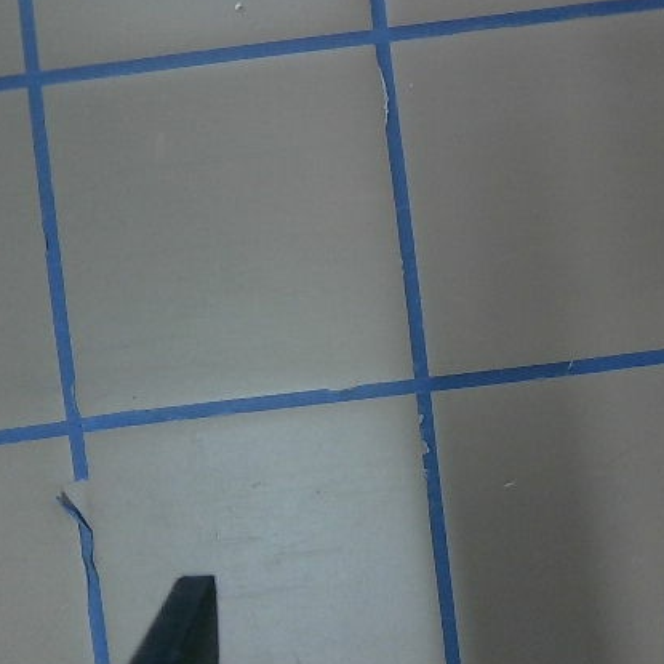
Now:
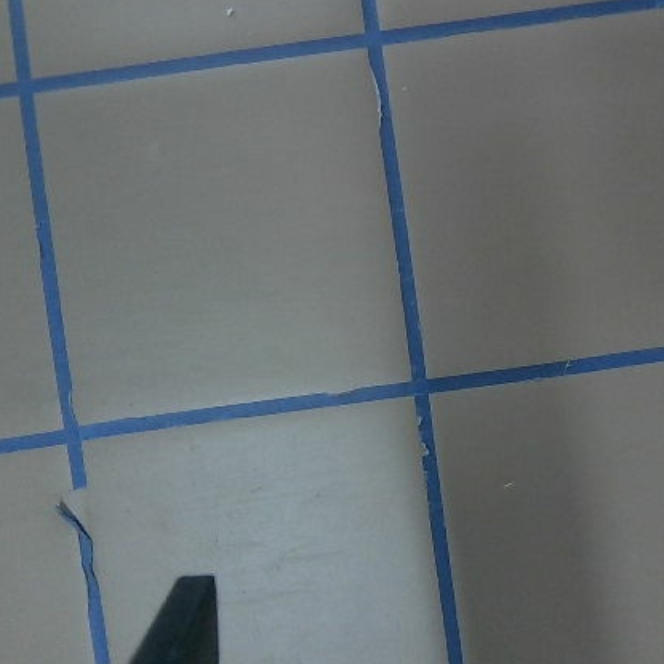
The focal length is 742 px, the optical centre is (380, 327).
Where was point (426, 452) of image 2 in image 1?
[427, 450]
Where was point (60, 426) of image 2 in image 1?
[62, 417]
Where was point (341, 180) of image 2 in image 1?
[347, 176]
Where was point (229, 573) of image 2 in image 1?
[229, 567]
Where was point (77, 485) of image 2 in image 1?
[79, 476]
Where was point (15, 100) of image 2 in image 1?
[23, 91]
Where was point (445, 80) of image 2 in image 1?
[453, 78]
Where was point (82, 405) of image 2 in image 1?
[85, 397]
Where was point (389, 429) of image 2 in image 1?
[390, 427]
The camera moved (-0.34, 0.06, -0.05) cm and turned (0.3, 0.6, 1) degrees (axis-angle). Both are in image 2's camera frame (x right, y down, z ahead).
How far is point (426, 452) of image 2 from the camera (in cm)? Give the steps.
In image 1: (427, 450)
Lens distortion: small
With the camera's turn undone = (427, 450) rotated by (-0.3, -0.6, -1) degrees = (421, 453)
Parallax in x = 421 − 426 = -5 px, too small to triangulate
Depth ≈ 50.8 cm
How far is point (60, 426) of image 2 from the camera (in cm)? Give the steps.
In image 1: (62, 417)
Lens distortion: small
With the camera's turn undone = (62, 417) rotated by (-0.3, -0.6, -1) degrees = (54, 427)
Parallax in x = 54 − 60 = -6 px, too small to triangulate
Depth ≈ 50.9 cm
